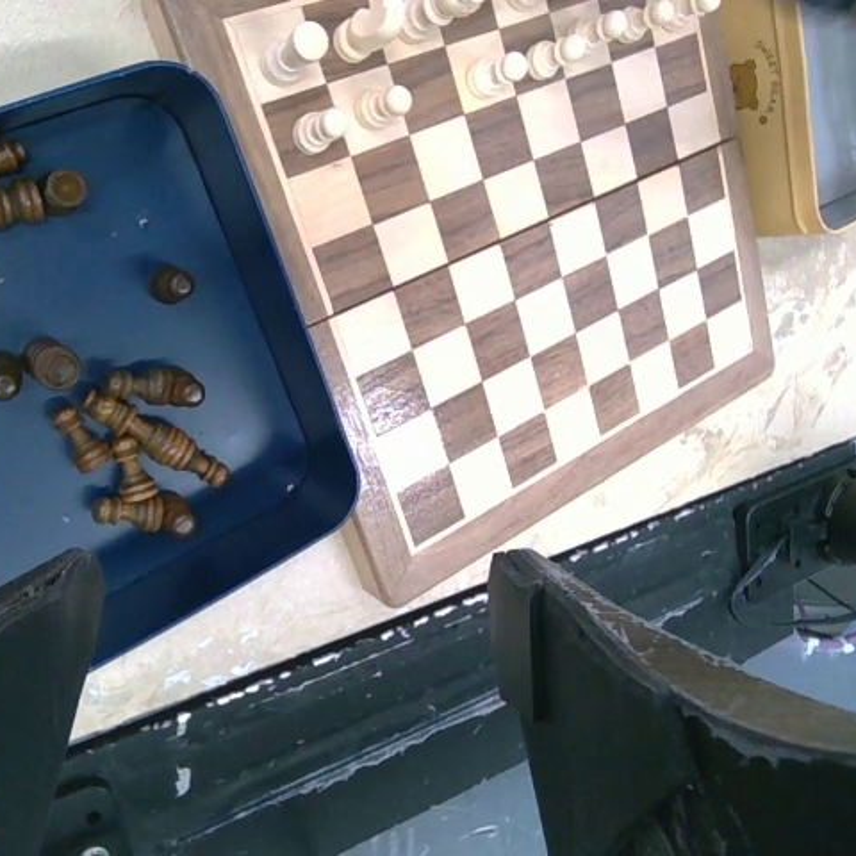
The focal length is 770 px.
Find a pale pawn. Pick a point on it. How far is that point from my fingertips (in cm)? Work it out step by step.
Where the fingertips would meet: at (304, 565), depth ≈ 14.8 cm
Pale pawn: at (320, 125), depth ≈ 29.3 cm
Ahead = object depth - fingertip depth = 29.3 - 14.8 = 14.5 cm
Right of the fingertips ≈ -0.2 cm
Down from the fingertips ≈ -14.3 cm
Straight-line distance = sqrt(ahead^2 + right^2 + down^2) = sqrt(14.5^2 + (-0.2)^2 + (-14.3)^2) = 20.4 cm
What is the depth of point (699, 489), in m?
0.49
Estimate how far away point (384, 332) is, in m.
0.34
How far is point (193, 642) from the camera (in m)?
0.35
